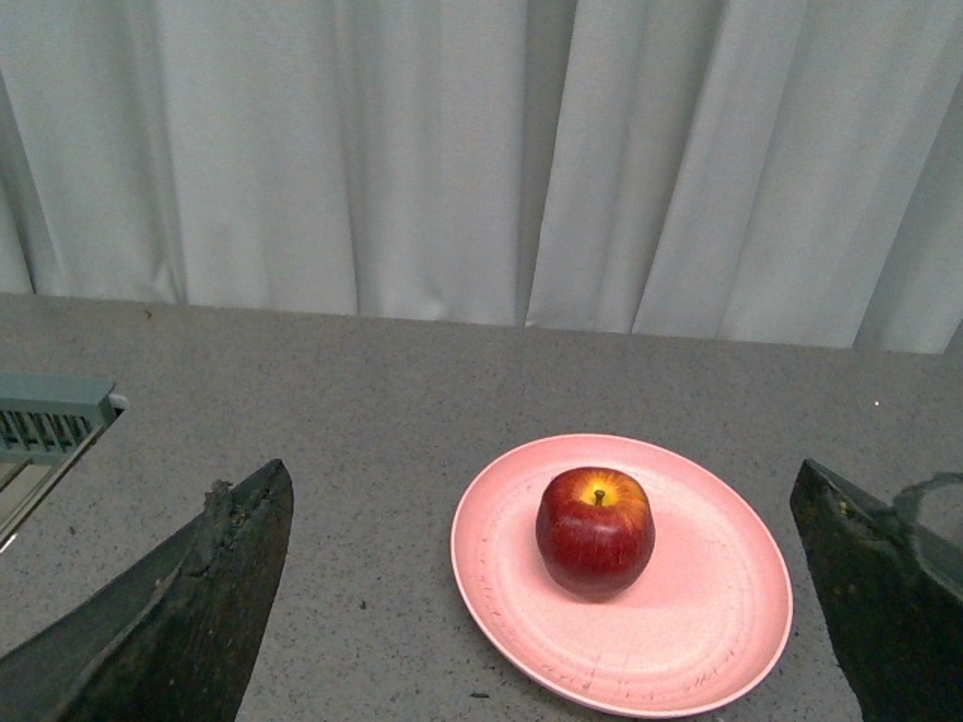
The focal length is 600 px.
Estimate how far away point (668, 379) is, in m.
0.643
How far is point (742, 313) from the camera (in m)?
0.700
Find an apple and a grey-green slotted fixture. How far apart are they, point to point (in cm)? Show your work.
Apple: at (596, 530), depth ≈ 35.9 cm
Grey-green slotted fixture: at (47, 415), depth ≈ 56.2 cm
Offset across the image ≈ 48.2 cm
Depth offset = 56.2 − 35.9 = 20.3 cm
Total distance = √(offset across the image² + depth offset²) = √(48.2² + 20.3²) = 52.3 cm
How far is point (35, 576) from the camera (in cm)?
39.7
